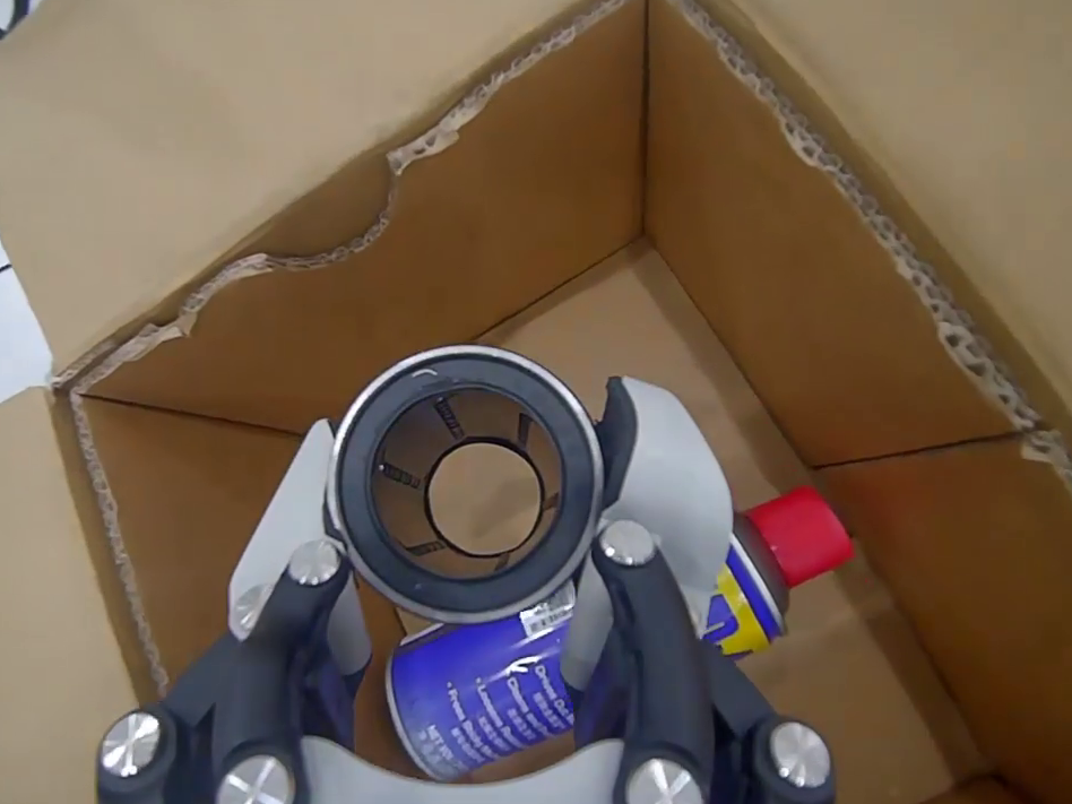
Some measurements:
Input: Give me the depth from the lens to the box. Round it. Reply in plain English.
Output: I'd say 11 centimeters.
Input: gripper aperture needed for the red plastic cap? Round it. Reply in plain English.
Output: 3 centimeters, roughly.
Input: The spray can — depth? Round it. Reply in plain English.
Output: About 20 centimeters.
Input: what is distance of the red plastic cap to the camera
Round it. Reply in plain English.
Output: The camera is 20 centimeters from the red plastic cap.
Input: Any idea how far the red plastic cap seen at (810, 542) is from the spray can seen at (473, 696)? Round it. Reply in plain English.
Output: They're about 14 centimeters apart.
